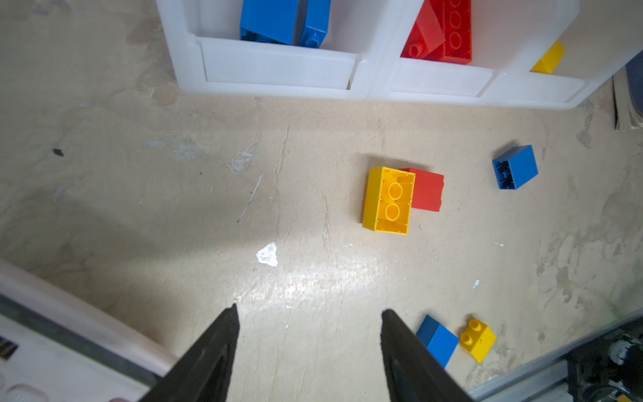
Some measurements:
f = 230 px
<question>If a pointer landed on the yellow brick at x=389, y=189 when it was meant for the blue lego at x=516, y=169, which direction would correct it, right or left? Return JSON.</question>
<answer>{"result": "right"}</answer>
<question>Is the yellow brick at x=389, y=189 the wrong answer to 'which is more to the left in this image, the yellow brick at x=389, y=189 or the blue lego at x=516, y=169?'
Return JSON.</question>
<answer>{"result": "no"}</answer>
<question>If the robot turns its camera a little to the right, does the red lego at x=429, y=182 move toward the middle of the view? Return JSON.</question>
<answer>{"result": "yes"}</answer>
